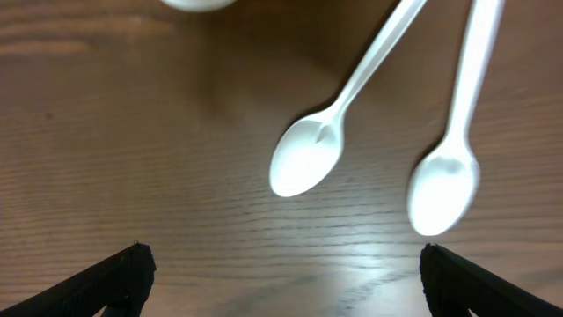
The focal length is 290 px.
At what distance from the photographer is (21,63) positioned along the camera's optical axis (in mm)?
186

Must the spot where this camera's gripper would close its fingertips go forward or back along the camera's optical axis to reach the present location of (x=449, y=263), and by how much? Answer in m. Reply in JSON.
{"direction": "back", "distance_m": 0.017}

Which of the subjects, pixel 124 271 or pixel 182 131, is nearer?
pixel 124 271

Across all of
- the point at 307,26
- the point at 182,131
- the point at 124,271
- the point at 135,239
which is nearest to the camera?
the point at 124,271

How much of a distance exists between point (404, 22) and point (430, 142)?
7.3cm

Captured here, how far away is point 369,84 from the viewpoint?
0.17 m

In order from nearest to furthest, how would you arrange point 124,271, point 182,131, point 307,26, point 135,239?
point 124,271, point 307,26, point 182,131, point 135,239

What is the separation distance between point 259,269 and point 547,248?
19.7cm

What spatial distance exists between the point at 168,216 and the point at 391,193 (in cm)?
15.6

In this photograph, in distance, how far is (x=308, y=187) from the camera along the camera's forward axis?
0.620 ft

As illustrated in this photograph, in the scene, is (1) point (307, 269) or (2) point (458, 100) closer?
(2) point (458, 100)

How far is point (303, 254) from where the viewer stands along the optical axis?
204 mm

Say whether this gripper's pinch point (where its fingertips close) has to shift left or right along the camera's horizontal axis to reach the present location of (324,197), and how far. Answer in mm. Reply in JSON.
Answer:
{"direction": "right", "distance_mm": 28}

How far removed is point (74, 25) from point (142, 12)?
0.05 metres

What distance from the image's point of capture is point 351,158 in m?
0.18

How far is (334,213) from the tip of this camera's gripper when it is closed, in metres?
0.11

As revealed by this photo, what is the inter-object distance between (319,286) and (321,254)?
0.089 ft

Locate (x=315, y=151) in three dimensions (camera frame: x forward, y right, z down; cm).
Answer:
(18.0, 2.0, -0.5)

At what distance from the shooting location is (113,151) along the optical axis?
19.6 centimetres

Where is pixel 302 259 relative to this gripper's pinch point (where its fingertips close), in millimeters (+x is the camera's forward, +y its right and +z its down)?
(110, 14, 38)

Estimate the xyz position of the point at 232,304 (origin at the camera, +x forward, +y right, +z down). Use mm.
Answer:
(219, -39, 112)

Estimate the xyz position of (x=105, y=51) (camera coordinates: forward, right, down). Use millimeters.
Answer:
(180, -114, -68)

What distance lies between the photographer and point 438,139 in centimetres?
17.8

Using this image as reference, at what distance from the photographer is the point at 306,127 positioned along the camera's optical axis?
0.18 m

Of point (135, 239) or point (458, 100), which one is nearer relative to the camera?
point (458, 100)

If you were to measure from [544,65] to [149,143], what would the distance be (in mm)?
247

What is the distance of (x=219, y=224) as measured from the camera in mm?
203
